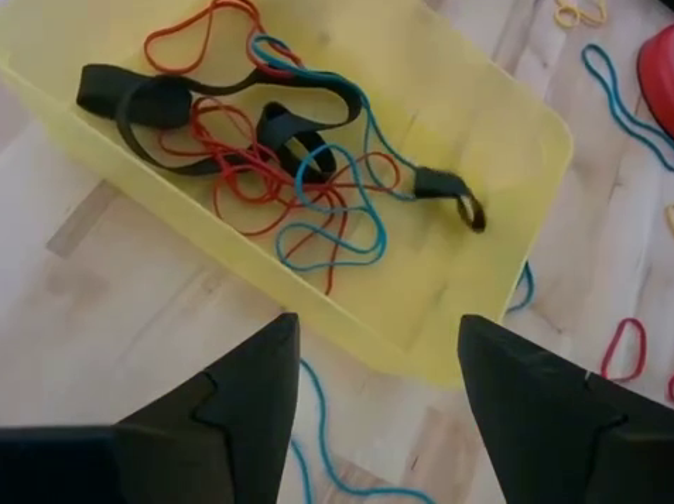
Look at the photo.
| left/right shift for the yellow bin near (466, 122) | right: 0.078m |
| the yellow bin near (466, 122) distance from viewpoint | 0.321m |
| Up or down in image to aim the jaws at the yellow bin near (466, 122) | up |
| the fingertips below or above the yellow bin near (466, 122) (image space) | below |
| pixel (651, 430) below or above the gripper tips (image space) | below |
